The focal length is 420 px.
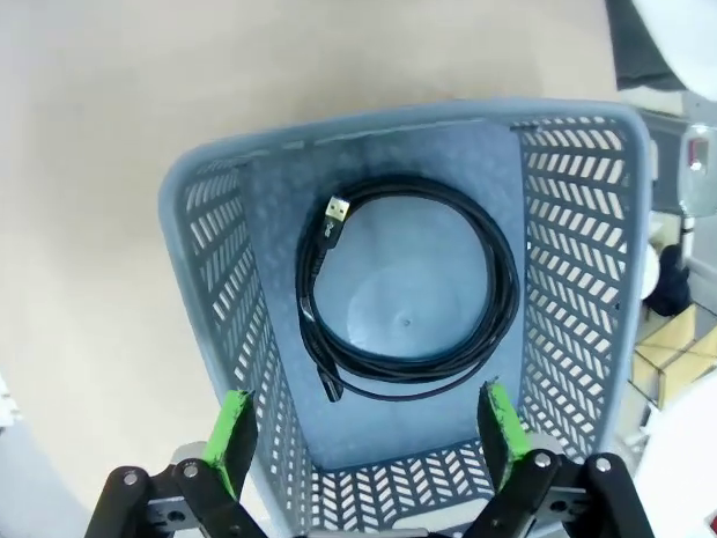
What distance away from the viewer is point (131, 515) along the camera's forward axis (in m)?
0.07

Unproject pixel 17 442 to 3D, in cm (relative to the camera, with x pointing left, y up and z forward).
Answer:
(36.9, -18.4, 31.5)

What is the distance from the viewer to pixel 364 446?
35.6 cm

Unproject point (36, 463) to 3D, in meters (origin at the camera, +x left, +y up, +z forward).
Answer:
(0.356, -0.211, 0.326)

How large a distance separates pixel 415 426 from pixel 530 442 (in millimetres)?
276

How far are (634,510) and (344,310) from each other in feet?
0.84

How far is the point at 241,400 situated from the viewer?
0.410ft

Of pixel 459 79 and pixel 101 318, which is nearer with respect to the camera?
pixel 459 79

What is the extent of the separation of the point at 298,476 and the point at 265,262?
16.7 cm

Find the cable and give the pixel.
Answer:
[398, 370]

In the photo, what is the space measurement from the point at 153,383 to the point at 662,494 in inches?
30.74

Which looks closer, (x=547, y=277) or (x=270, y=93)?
(x=270, y=93)

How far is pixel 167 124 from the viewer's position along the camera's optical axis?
0.25 m

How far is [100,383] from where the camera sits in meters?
0.31

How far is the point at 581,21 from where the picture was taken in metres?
0.26

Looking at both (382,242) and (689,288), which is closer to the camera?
(382,242)

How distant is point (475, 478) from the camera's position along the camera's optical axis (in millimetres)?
322

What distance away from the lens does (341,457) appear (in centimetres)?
35.8
